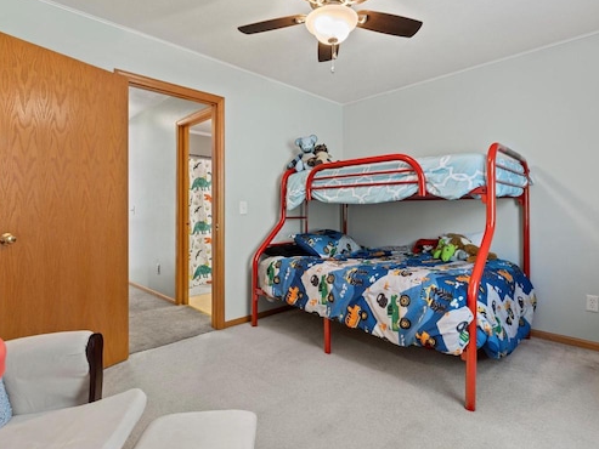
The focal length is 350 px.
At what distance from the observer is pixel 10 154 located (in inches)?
77.4

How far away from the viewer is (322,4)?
175 cm

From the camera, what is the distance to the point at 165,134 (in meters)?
4.24

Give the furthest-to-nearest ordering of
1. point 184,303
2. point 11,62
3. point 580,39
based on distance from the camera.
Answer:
point 184,303 > point 580,39 > point 11,62

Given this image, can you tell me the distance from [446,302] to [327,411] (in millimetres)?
843

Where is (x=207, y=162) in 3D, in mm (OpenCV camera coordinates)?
(-1296, -887, 5063)

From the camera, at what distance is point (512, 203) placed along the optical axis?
9.43 feet

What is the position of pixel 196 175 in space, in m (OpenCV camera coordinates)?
(-1.42, -0.69, 4.98)

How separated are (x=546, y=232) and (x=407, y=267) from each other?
1.25 m

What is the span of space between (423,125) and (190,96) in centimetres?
219

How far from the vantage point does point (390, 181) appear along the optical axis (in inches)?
100

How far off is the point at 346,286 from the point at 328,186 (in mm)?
989

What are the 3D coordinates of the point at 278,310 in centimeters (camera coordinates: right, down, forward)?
(-20, 87, 358)

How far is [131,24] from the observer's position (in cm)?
255

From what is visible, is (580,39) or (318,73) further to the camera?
(318,73)

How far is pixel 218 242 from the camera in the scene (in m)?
3.17

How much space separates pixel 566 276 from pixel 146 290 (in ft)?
14.9

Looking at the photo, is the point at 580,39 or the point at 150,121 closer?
the point at 580,39

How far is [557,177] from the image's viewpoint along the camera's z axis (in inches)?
103

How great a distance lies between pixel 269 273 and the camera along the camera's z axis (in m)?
3.03

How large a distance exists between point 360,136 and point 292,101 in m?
0.90

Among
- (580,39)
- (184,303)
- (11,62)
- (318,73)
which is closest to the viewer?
(11,62)

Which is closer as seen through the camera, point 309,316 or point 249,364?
point 249,364
